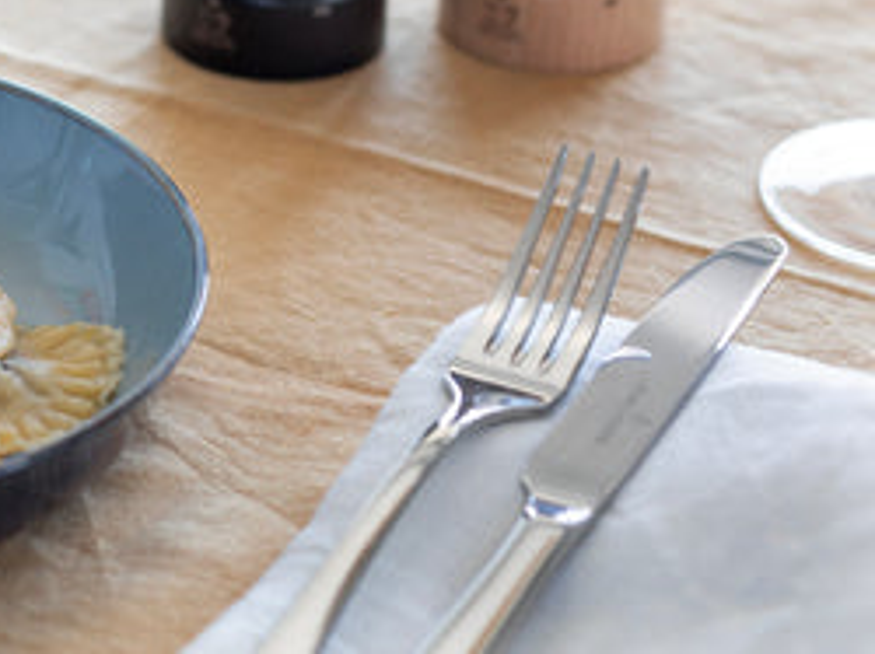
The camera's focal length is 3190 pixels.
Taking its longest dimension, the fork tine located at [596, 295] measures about five centimetres.
